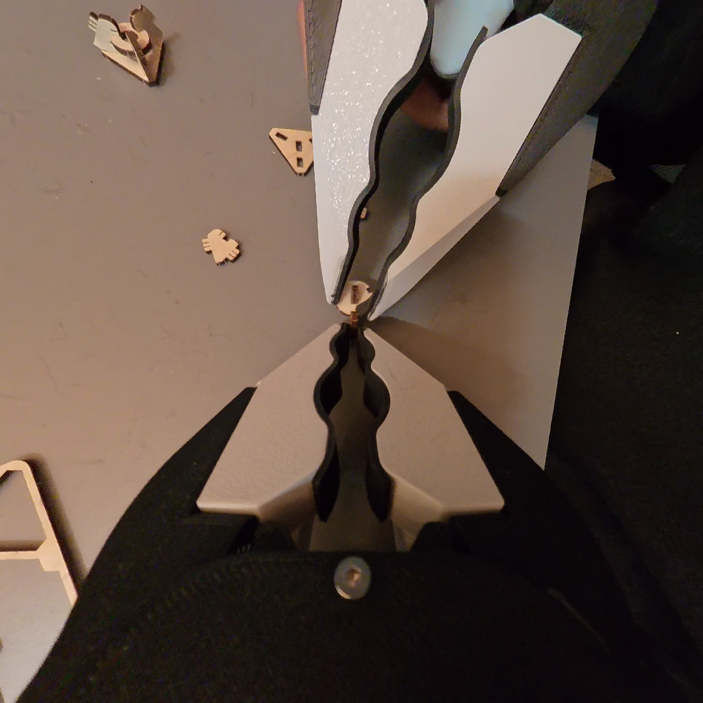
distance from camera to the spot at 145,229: 151 millimetres
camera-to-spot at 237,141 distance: 171 millimetres
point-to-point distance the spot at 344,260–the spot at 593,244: 181 millimetres
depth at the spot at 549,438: 165 millimetres
